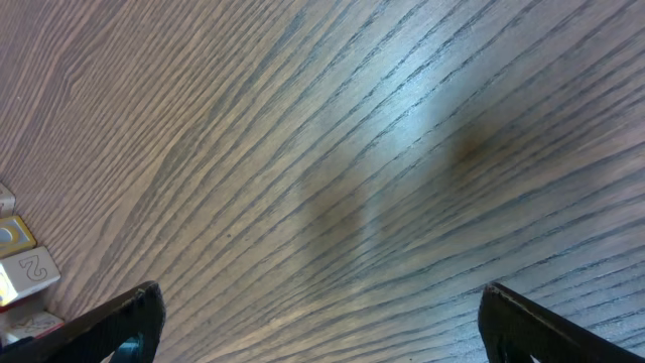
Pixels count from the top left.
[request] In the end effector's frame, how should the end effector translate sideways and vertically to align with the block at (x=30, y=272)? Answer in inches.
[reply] Go 9in to the left and 4in down.
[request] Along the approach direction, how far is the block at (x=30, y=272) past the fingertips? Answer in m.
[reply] I'd say 0.12m.
